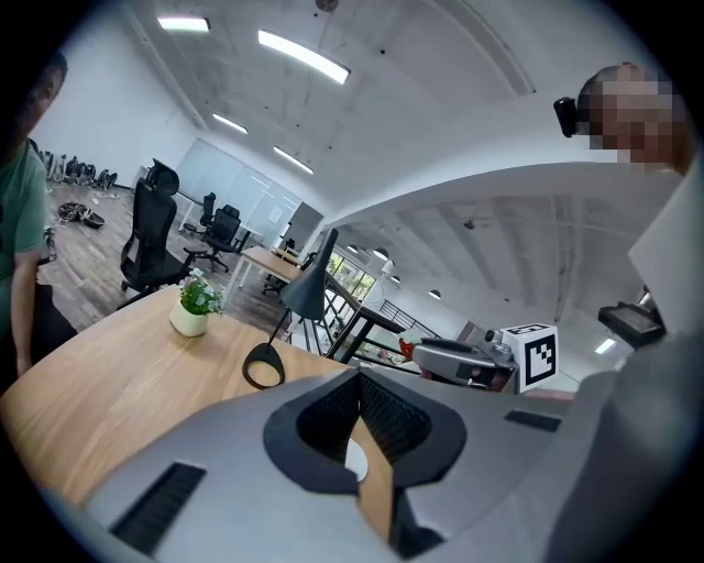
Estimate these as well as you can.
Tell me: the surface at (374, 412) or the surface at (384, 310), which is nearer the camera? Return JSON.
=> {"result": "surface at (374, 412)"}
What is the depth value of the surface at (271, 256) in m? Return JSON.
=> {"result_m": 2.30}
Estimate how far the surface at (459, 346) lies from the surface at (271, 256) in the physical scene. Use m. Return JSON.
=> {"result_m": 2.56}
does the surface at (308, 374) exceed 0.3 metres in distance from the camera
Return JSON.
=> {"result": true}
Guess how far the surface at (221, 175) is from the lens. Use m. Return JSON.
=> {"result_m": 3.49}
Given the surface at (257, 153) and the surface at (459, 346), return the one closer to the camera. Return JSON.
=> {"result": "surface at (459, 346)"}
